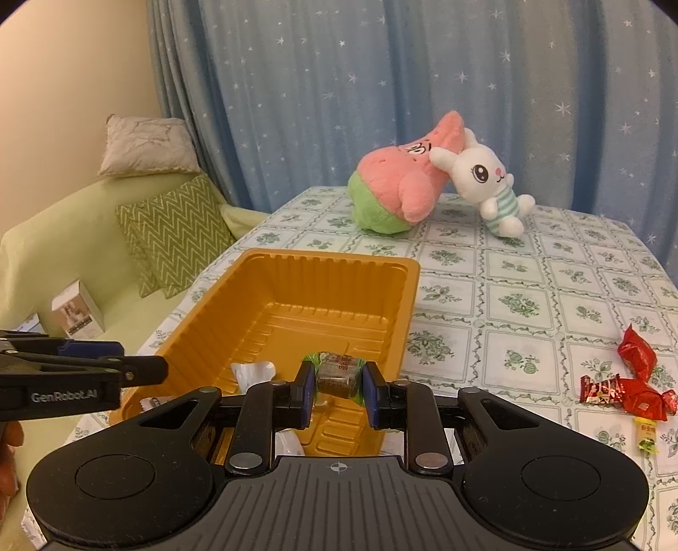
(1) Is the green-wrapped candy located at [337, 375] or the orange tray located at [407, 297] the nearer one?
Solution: The green-wrapped candy
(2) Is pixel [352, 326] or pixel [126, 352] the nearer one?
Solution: Pixel [352, 326]
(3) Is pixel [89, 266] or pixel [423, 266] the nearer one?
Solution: Pixel [423, 266]
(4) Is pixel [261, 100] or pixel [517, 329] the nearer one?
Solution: Pixel [517, 329]
